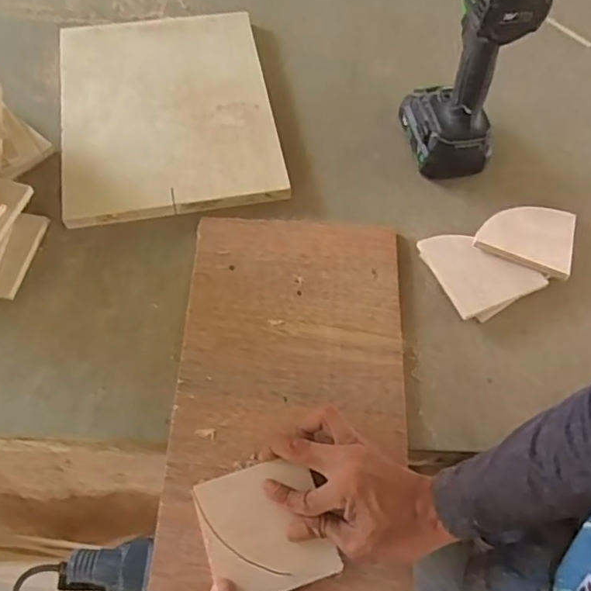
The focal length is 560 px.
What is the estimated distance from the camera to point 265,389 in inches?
20.65

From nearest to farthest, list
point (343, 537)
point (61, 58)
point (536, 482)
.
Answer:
1. point (536, 482)
2. point (343, 537)
3. point (61, 58)

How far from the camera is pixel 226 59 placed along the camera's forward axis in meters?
0.718

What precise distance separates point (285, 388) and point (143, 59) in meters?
0.464

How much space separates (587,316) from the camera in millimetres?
575

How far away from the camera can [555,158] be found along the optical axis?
696mm

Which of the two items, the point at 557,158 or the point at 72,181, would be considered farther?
the point at 557,158

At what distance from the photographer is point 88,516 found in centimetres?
111.4

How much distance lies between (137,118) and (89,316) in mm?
251

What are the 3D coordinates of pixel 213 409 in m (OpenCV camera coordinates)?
(-0.075, 0.104, 0.511)

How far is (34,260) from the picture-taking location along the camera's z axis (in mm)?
583

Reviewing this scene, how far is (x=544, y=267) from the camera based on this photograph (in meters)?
0.581

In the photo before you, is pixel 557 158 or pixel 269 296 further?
pixel 557 158

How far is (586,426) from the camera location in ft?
1.213

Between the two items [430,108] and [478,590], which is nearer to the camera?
[478,590]

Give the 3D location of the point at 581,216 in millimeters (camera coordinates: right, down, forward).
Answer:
(324, -89, 643)

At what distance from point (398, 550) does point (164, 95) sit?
0.564 meters

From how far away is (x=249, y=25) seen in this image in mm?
761

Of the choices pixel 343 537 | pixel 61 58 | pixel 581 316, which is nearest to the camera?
pixel 343 537

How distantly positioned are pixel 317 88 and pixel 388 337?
1.205ft

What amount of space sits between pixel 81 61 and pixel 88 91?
0.055 meters

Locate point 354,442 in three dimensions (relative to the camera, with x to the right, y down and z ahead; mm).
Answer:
(49, 121, 461)

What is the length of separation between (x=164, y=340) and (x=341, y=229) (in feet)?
0.734
